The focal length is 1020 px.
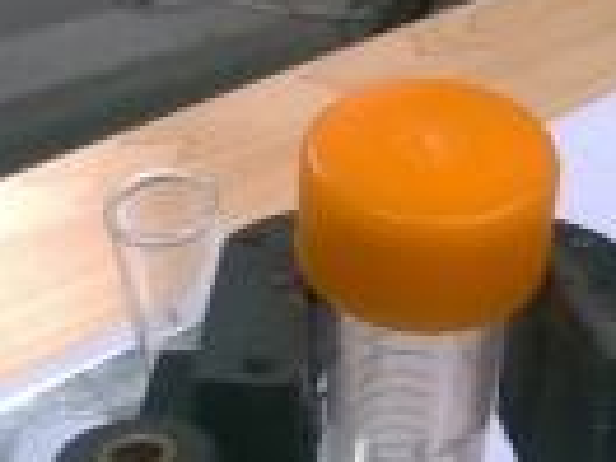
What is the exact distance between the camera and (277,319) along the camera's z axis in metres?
0.089

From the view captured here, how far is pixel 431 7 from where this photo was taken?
5.036 feet

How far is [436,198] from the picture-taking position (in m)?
0.088

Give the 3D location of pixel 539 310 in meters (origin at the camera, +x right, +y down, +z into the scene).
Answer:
(0.022, 0.008, 0.096)

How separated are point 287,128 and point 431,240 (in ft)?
0.969

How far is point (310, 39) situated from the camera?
5.682 ft

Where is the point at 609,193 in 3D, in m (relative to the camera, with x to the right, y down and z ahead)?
(0.095, -0.012, 0.322)

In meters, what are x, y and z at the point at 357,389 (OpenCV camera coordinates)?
(0.005, 0.015, 0.095)

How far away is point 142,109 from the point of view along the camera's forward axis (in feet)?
5.158

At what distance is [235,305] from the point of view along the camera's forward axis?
0.301 ft

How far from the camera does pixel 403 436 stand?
96mm

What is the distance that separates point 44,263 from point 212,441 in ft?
0.832

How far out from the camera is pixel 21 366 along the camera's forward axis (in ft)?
0.930

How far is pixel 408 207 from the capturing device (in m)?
0.087
